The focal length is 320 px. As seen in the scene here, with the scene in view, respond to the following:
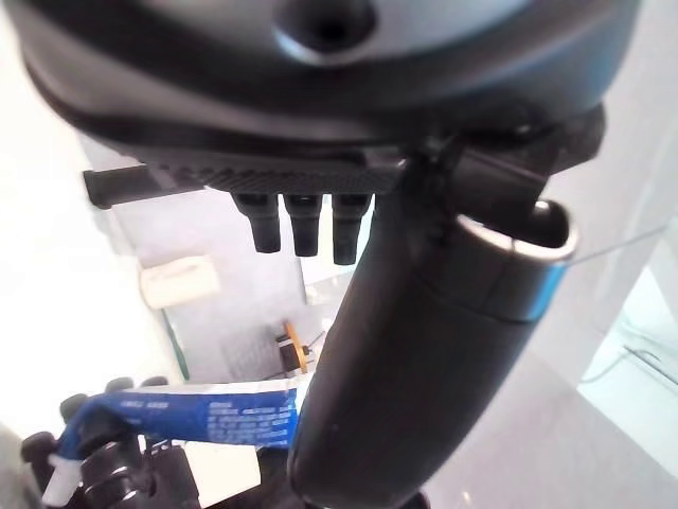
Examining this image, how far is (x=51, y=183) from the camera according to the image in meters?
0.38

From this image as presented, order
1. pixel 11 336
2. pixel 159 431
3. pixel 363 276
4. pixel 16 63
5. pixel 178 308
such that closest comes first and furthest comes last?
pixel 363 276
pixel 159 431
pixel 11 336
pixel 16 63
pixel 178 308

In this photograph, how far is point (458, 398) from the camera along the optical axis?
0.205 ft

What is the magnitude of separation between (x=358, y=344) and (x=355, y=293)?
0.01 meters

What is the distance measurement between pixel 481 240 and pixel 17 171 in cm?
46.9

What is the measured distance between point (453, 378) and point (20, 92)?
519mm

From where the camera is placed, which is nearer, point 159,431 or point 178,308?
point 159,431

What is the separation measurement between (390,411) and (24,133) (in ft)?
1.59

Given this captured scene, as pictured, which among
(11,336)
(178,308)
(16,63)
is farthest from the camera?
(178,308)

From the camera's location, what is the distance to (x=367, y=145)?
0.05m

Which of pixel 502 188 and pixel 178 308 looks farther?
pixel 178 308

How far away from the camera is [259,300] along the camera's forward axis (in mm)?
735

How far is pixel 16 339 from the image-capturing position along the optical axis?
0.844 ft

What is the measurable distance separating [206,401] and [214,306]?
554mm

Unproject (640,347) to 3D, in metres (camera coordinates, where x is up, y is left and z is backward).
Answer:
(-0.376, -1.386, -1.452)

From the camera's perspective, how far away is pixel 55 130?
0.41 meters

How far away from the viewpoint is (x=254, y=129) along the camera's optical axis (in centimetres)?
4.7

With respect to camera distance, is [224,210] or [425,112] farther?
[224,210]

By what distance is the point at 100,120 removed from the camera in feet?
0.16

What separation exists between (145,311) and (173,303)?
0.144 feet

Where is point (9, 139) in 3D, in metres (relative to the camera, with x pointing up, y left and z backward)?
(0.135, 0.353, -0.331)

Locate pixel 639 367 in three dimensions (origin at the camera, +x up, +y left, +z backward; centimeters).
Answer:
(-44.9, -132.2, -138.9)

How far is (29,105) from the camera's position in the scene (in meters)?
0.36
